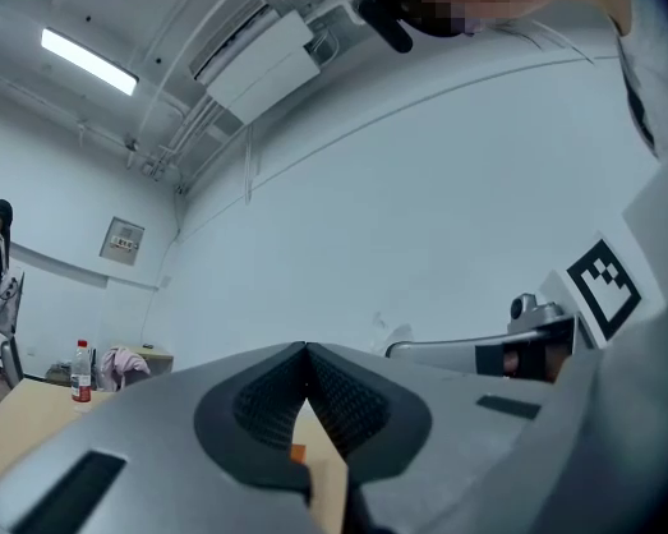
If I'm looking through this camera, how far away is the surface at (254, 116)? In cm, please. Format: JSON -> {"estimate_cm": 137.8}
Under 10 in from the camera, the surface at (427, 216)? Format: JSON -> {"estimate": false}
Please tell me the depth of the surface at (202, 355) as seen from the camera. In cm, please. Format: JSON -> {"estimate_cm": 123.2}
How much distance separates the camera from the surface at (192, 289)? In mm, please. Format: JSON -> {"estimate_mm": 1556}
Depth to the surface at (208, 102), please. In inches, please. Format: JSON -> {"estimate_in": 51.1}
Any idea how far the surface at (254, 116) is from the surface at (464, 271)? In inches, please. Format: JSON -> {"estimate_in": 77.8}
